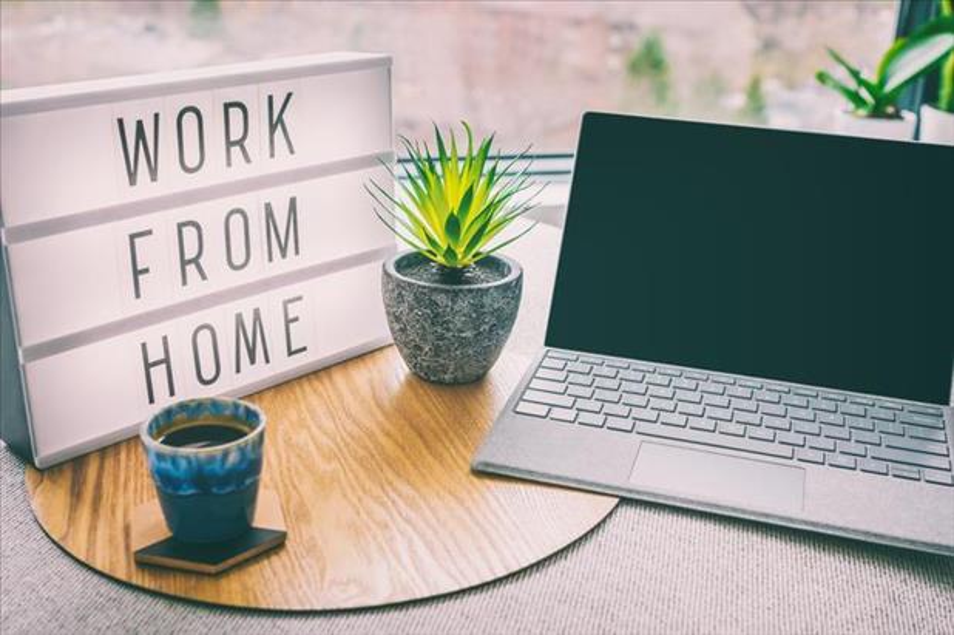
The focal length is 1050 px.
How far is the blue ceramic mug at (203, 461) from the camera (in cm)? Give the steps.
Endpoints: (203, 397), (203, 543)
True size ≈ 9.5 cm
Size in the image = 543 − 397 = 146 px
Depth = focal length × true size / size in the image = 1050 × 9.5 / 146 = 68.3 cm
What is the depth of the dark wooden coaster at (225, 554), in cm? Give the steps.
Endpoints: (131, 542), (285, 526)
True size ≈ 10.2 cm
Size in the image = √((285 − 131)² + (542 − 526)²) = 155 px
Depth = focal length × true size / size in the image = 1050 × 10.2 / 155 = 69.1 cm
